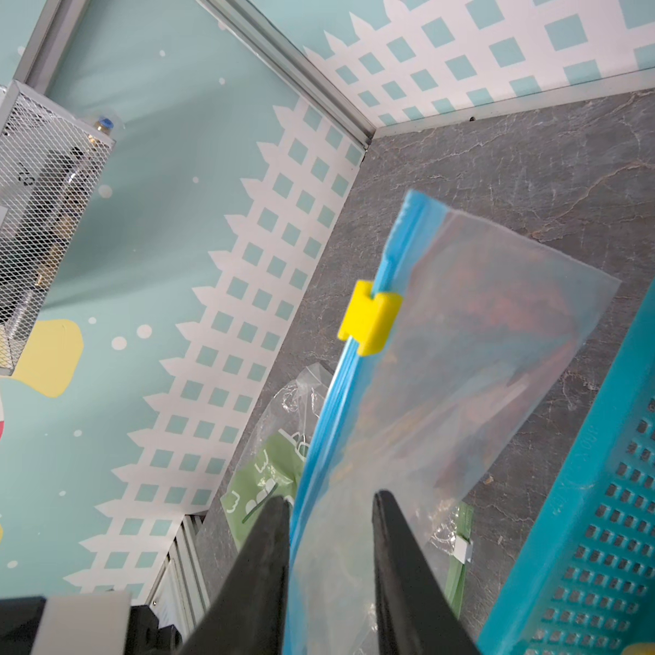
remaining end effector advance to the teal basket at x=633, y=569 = 2.3 in
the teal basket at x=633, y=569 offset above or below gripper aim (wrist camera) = 4.6 in down
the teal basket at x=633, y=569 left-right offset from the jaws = 6.5 in right
